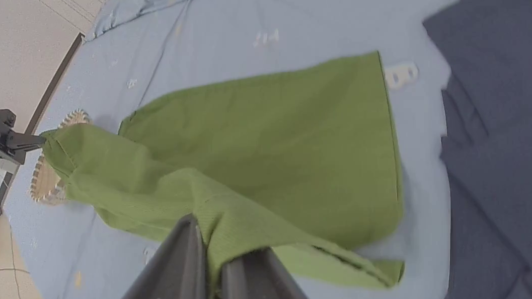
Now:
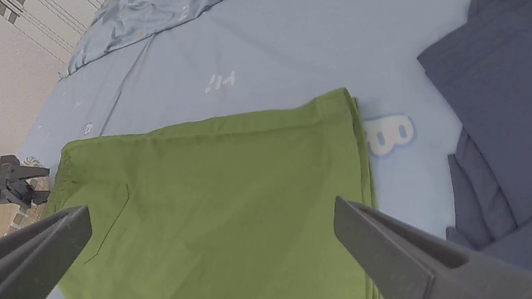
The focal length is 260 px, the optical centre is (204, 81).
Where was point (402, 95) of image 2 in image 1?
[410, 48]
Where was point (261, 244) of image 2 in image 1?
[315, 148]
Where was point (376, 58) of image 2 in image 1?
[392, 22]
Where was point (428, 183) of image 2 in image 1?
[427, 106]
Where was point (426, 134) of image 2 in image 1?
[426, 74]
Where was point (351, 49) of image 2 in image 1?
[373, 15]
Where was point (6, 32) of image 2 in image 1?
out of view
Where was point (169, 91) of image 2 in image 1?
[217, 46]
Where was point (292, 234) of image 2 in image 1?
[336, 140]
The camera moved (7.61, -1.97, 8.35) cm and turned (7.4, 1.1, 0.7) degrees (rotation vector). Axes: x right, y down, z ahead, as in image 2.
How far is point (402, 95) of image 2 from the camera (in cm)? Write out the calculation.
Match in image 1: (410, 48)
Lens distortion: too large to triangulate
Depth by eye ≈ 19.3 cm
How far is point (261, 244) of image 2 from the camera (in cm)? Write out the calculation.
Match in image 1: (315, 148)
Lens distortion: too large to triangulate
Depth by eye ≈ 18.5 cm
